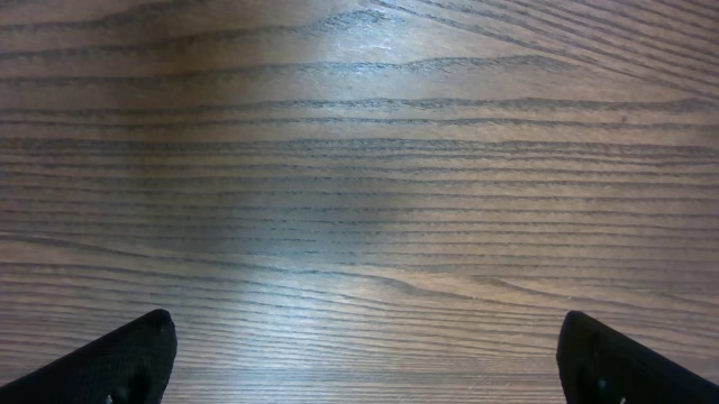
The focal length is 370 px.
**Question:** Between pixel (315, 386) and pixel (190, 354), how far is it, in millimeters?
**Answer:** Around 74 millimeters.

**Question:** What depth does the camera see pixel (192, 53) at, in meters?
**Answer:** Around 0.142 meters.

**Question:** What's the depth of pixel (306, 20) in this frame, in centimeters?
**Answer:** Around 14.5 centimeters.

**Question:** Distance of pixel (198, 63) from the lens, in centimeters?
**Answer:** Around 14.4 centimeters.

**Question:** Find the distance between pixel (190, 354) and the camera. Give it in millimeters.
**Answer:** Around 194 millimeters.

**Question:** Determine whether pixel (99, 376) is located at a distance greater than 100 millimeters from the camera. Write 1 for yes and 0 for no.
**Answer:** 0

